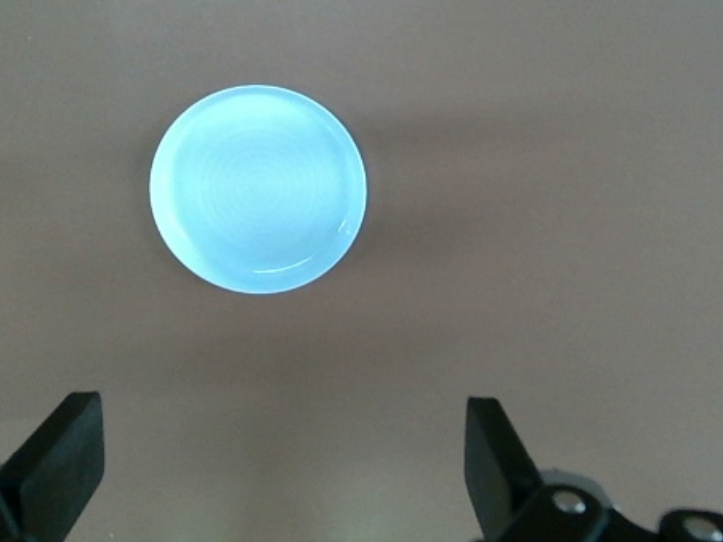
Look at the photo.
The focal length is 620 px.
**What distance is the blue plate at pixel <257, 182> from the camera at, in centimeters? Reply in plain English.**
The depth of the blue plate at pixel <257, 182> is 54.5 cm.

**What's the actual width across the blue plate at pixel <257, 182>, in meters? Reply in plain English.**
The blue plate at pixel <257, 182> measures 0.186 m across.

